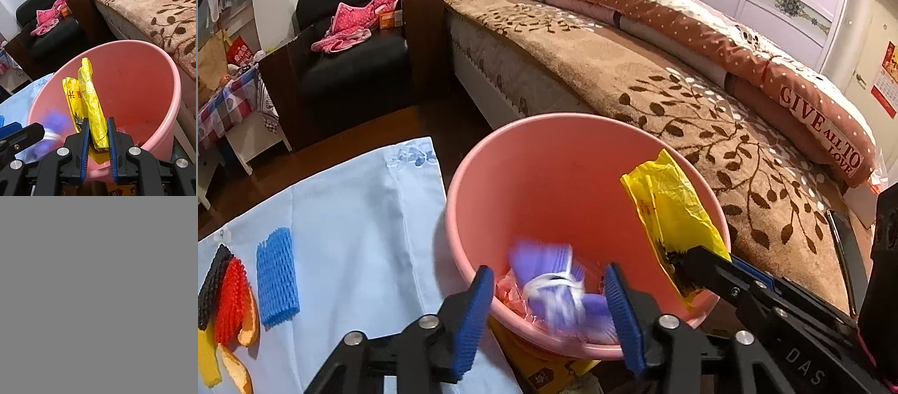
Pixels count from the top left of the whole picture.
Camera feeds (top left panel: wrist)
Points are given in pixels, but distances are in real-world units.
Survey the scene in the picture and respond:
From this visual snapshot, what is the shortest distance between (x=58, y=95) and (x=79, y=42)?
1114 millimetres

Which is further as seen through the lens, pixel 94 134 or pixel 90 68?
pixel 90 68

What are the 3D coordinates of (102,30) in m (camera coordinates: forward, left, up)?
(1.237, -0.040, 0.580)

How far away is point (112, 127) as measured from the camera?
102 millimetres

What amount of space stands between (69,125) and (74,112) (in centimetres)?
14.7

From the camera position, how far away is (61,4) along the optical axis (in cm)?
132.8

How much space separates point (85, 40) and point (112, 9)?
29.61 inches

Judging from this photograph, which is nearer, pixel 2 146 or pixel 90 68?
pixel 2 146

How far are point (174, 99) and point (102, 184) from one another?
300mm

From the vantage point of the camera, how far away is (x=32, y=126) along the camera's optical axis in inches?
5.38

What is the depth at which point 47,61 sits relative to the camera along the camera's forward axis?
4.454 feet

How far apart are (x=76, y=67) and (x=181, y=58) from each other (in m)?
0.19

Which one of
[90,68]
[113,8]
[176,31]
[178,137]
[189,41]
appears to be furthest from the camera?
[113,8]

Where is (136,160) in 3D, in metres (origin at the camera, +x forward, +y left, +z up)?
(0.071, -0.019, -0.031)

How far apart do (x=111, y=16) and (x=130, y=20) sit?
432 millimetres

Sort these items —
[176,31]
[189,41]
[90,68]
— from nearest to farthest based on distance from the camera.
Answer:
1. [90,68]
2. [189,41]
3. [176,31]

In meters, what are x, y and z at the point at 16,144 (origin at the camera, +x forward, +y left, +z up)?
(0.114, 0.069, -0.040)

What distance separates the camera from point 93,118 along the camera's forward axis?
0.363 ft

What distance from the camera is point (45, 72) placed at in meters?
1.45

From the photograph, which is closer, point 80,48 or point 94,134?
point 94,134

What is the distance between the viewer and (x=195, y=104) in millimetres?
256

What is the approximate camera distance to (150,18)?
0.979 feet

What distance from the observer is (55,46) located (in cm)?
125.8
